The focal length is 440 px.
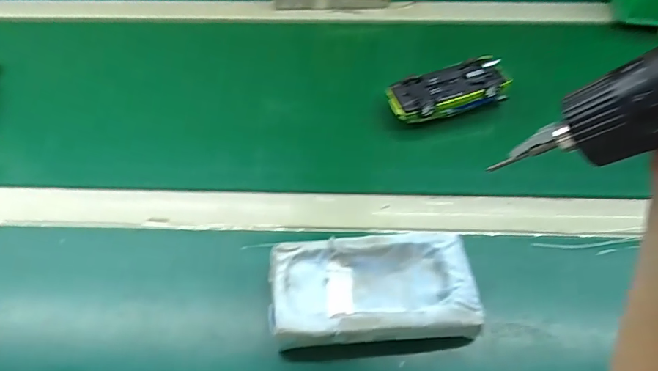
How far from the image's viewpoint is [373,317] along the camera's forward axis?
331mm

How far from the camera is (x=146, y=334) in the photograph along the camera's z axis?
1.166ft

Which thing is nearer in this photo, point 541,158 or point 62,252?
point 62,252

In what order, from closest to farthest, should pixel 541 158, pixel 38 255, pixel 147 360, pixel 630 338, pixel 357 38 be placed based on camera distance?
pixel 630 338 < pixel 147 360 < pixel 38 255 < pixel 541 158 < pixel 357 38

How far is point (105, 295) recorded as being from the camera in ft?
1.23

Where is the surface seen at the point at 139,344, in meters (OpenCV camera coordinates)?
(-0.150, 0.126, 0.351)

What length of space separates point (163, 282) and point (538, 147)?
319mm

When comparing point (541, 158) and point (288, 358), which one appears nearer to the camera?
point (288, 358)

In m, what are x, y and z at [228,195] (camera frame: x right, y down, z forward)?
(-0.101, 0.010, 0.446)

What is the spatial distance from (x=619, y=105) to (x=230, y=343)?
1.008ft

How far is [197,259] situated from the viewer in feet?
1.30

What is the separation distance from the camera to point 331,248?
36.7 centimetres

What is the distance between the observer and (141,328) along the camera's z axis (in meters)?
0.36

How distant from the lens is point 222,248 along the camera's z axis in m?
0.40

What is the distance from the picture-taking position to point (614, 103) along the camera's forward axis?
16.0cm

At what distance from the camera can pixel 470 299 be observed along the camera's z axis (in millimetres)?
340

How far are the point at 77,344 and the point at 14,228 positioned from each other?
14.7 cm

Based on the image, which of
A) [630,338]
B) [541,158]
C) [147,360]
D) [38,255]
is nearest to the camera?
[630,338]

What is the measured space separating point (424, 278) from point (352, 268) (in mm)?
59

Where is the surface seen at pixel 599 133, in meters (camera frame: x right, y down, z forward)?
(0.101, -0.020, 0.166)

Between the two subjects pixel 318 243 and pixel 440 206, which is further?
pixel 440 206

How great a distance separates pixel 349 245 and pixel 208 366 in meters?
0.14
